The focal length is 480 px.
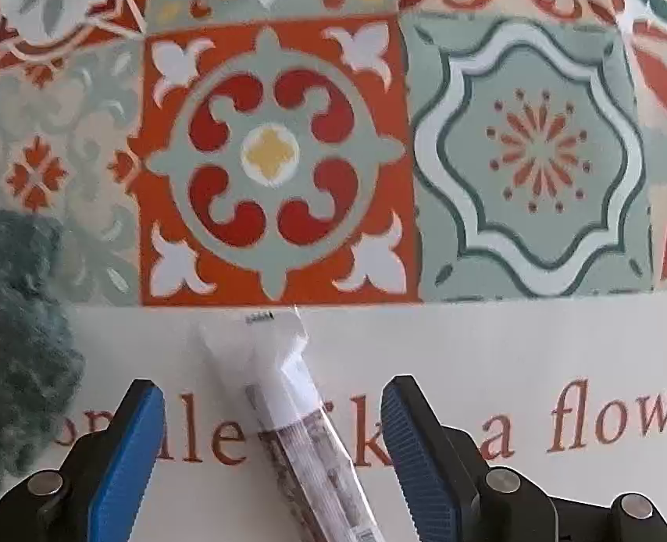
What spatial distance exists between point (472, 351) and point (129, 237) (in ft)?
0.398

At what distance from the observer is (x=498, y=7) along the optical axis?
0.150 metres

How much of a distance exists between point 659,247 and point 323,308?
0.417 ft

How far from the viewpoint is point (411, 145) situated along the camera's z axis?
0.152m

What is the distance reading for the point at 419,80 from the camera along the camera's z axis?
15.1 centimetres

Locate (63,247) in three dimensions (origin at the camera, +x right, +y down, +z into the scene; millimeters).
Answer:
(-97, -9, 155)

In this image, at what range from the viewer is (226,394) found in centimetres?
15.4

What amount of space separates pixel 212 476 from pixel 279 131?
0.120m

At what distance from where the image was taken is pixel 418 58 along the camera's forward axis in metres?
0.151

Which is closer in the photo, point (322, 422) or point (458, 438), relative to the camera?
point (458, 438)

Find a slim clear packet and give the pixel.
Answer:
[311,445]

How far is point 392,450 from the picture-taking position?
0.111 m

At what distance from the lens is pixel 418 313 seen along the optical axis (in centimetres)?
15.2

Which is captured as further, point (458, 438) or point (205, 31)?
point (205, 31)

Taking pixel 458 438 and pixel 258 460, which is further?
pixel 258 460

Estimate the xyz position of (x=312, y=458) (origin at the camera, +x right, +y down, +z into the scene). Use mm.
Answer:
(-5, 57, 138)

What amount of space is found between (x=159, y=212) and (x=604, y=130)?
160 mm

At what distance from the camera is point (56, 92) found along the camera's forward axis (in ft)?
0.507
